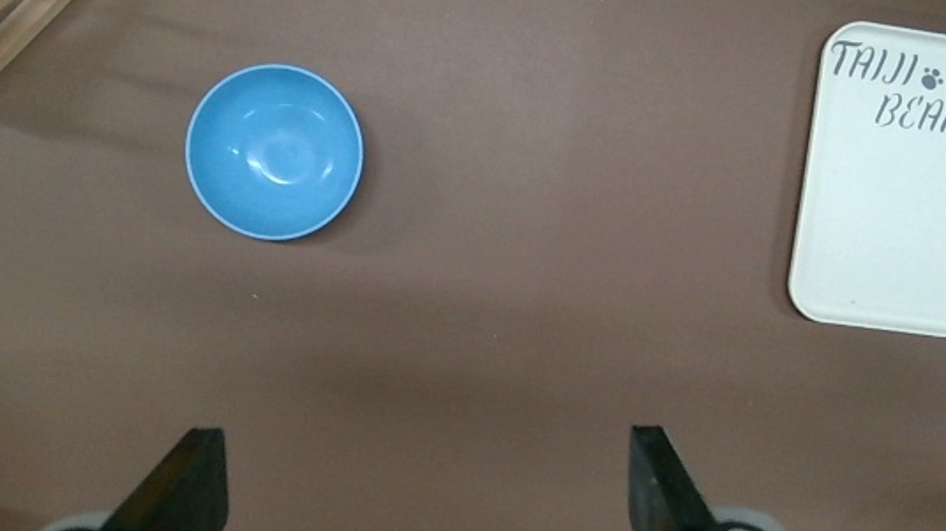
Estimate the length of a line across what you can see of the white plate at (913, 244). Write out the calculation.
Physical span ~ 26.5 cm
Edges: (908, 330), (945, 36)
Apparent span = sqrt((945 - 908)**2 + (330 - 36)**2) = 296 px
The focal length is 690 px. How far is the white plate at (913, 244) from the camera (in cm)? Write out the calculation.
Distance from the camera = focal length * physical span / apparent span = 690 * 26.5 / 296 = 61.8 cm
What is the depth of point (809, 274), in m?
0.603
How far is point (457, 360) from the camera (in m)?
0.591
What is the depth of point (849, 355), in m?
0.608
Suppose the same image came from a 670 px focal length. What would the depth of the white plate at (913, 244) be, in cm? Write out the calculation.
Distance from the camera = focal length * physical span / apparent span = 670 * 26.5 / 296 = 60.0 cm
